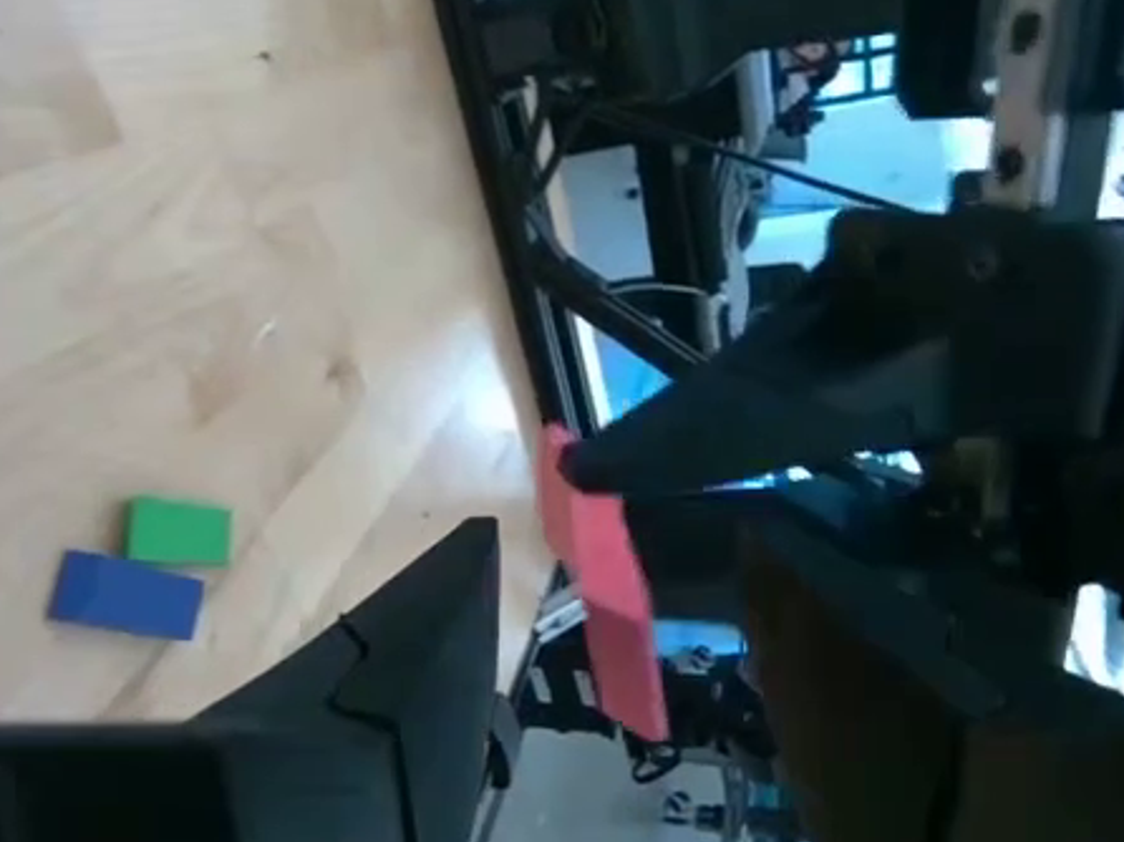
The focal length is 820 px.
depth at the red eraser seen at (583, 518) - 12 cm
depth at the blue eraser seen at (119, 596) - 24 cm
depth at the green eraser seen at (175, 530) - 26 cm
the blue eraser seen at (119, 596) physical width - 2 cm
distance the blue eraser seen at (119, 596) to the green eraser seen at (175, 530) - 3 cm
